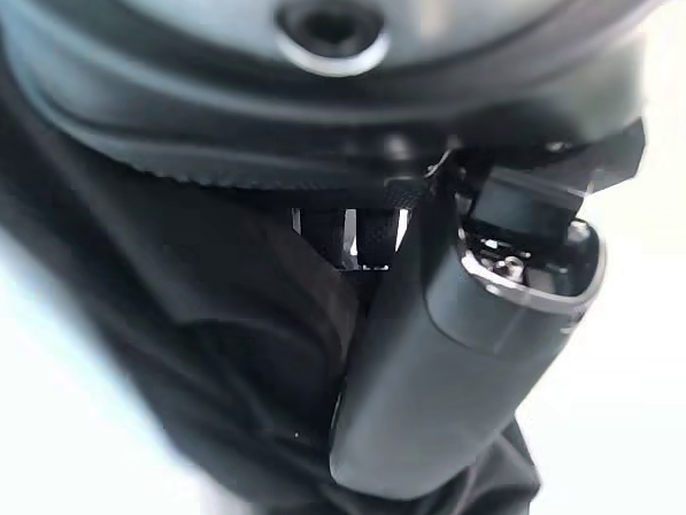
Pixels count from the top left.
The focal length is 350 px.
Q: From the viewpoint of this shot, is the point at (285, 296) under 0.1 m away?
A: yep
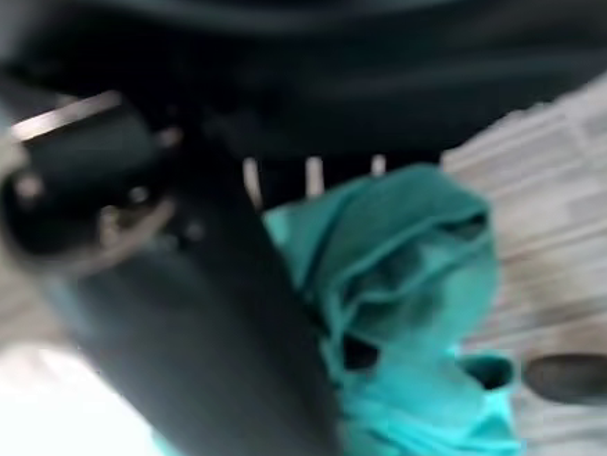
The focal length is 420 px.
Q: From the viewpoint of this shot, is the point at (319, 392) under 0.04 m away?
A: nope
